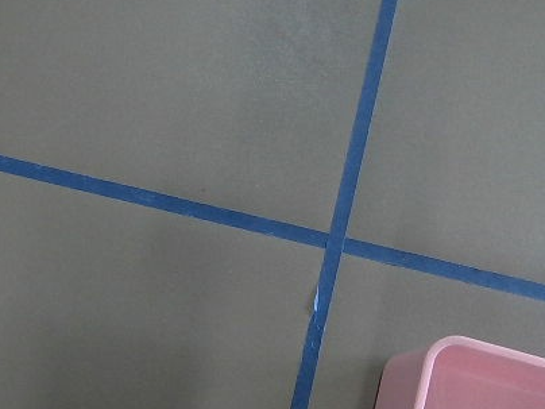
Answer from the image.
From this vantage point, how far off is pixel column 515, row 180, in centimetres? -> 41.2
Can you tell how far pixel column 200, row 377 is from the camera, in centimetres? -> 37.1
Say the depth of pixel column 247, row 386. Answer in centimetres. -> 37.2
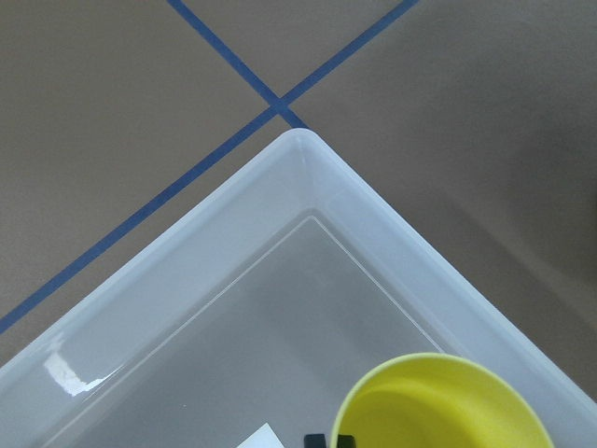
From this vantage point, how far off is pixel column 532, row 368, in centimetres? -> 21.0
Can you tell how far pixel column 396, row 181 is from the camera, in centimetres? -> 33.8
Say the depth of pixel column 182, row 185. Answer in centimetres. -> 35.4
